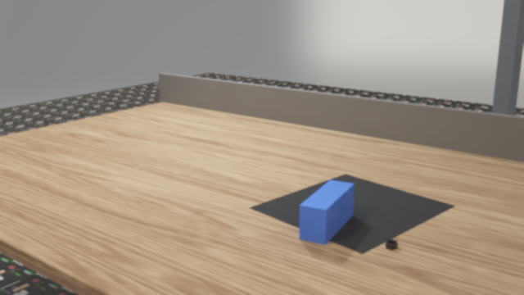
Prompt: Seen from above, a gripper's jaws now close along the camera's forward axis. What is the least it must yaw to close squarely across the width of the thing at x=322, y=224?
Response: ~63 deg

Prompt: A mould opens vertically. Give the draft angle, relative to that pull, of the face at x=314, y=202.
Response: ~89 deg

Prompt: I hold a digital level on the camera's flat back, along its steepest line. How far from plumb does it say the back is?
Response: ~16 deg

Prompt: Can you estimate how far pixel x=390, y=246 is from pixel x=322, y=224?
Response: ~12.1 centimetres

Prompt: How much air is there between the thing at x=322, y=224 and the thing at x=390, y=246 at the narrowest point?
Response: ~9.2 centimetres

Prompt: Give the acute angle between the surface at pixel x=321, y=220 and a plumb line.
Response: ~0 deg

